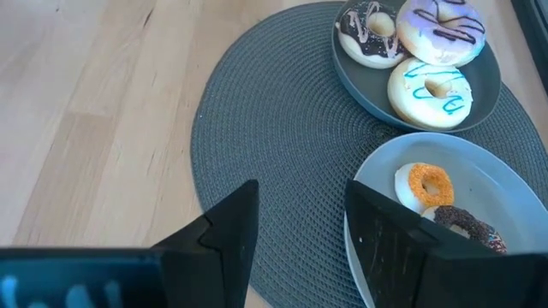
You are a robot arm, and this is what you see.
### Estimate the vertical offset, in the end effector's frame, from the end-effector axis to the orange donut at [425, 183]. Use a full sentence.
For the arm to point straight at the orange donut at [425, 183], its up/down shift in the gripper's own frame is 5.3 centimeters down.

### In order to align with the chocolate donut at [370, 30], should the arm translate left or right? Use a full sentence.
To bring the tool in line with the chocolate donut at [370, 30], nudge it right.

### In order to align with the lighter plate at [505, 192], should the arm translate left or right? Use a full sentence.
To bring the tool in line with the lighter plate at [505, 192], nudge it right.

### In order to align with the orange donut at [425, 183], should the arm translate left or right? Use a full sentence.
To bring the tool in line with the orange donut at [425, 183], nudge it right.

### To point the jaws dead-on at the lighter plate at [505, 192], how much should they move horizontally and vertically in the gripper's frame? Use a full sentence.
Aligning the claw with the lighter plate at [505, 192] in the end effector's frame takes 20.8 centimeters right and 7.1 centimeters down.

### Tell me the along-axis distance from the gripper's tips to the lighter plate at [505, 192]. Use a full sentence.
In the pointing direction, the distance still to close between the jaws and the lighter plate at [505, 192] is 13.5 centimeters.

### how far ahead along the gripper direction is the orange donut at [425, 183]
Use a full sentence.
Counting only the direction the gripper points, the orange donut at [425, 183] is ahead of the jaw tips by 11.9 centimeters.

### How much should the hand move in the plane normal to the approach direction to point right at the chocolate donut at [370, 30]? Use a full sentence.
Aligning the claw with the chocolate donut at [370, 30] in the end effector's frame takes 8.9 centimeters right and 7.4 centimeters up.

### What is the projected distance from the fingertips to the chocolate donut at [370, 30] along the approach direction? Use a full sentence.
Measured along the approach axis, the fingertips are short of the chocolate donut at [370, 30] by 21.8 centimeters.

